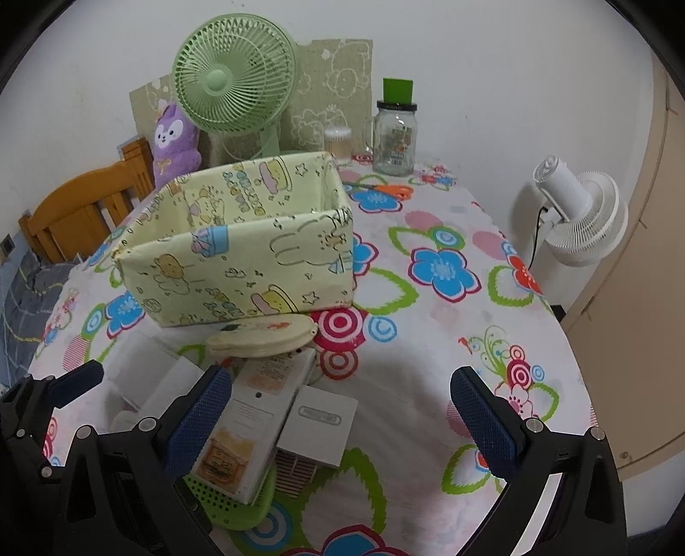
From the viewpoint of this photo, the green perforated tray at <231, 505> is 11.7 cm away.
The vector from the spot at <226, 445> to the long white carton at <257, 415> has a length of 2.8 cm.
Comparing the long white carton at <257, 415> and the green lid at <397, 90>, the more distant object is the green lid.
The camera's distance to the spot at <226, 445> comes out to 12.9 cm.
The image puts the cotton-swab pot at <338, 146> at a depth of 46.9 cm.
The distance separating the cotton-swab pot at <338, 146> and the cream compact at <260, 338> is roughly 44.5 cm.
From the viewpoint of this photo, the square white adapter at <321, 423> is 14.7 cm away.
